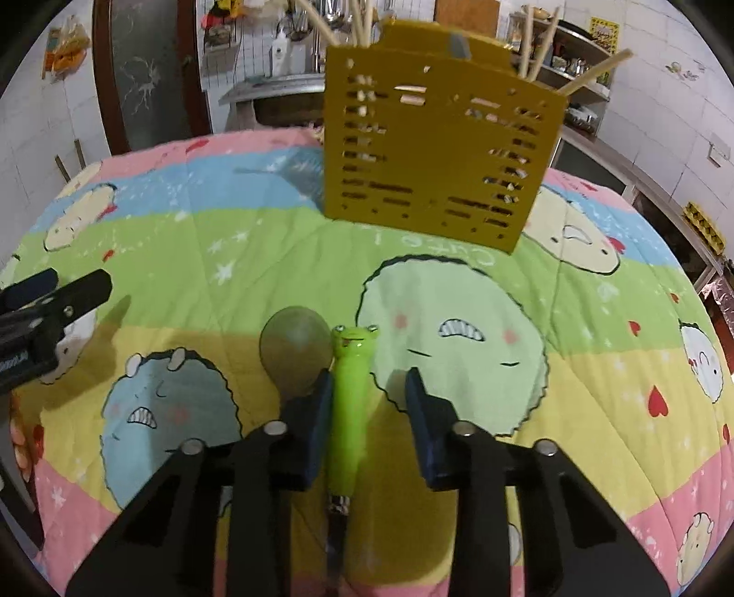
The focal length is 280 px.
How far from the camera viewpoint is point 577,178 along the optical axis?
320mm

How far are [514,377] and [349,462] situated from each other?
0.304 feet

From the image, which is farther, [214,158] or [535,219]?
[214,158]

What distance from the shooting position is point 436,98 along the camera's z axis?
13.0cm

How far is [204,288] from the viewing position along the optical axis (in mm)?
155

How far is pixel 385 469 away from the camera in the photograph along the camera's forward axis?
0.10 metres

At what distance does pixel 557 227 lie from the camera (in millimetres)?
221

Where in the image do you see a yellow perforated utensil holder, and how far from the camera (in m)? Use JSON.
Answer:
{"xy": [441, 152], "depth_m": 0.155}

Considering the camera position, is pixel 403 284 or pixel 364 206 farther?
pixel 364 206

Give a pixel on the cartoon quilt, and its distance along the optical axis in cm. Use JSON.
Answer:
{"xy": [597, 368], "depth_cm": 13.1}

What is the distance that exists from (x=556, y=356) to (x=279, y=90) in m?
0.97

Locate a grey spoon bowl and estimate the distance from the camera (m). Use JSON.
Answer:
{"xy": [294, 354], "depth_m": 0.128}

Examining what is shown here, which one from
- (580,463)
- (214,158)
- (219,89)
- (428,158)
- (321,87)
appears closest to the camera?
(580,463)

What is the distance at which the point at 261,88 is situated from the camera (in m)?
0.70

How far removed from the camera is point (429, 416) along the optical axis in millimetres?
86

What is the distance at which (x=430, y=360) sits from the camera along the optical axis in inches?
5.28

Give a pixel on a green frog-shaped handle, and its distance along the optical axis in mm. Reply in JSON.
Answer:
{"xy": [351, 395], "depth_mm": 113}

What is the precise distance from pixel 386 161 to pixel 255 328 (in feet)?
0.42

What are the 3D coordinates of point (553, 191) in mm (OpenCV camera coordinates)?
(223, -132, 267)

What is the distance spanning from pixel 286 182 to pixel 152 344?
17.7 cm

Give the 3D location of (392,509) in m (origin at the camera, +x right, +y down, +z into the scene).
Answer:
(0.010, 0.084, 0.091)
